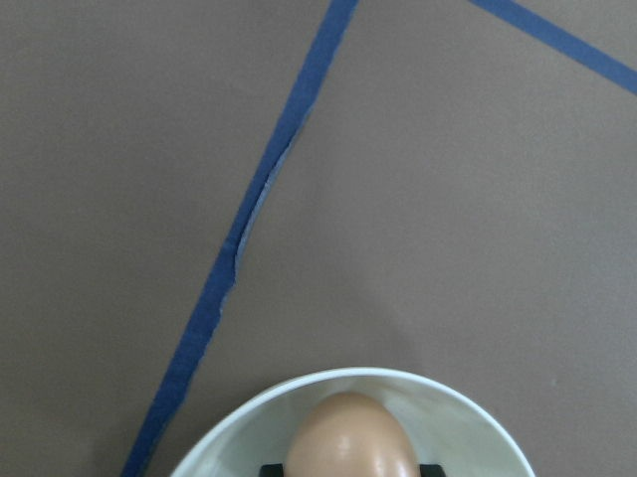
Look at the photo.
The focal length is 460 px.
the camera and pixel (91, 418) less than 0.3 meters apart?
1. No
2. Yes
2. Yes
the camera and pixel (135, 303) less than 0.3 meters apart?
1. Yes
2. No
1. Yes
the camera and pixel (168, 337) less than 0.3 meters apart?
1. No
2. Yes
2. Yes
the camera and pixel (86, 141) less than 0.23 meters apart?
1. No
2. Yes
2. Yes
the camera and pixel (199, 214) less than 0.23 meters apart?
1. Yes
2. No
1. Yes
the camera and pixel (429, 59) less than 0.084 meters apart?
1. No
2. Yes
1. No
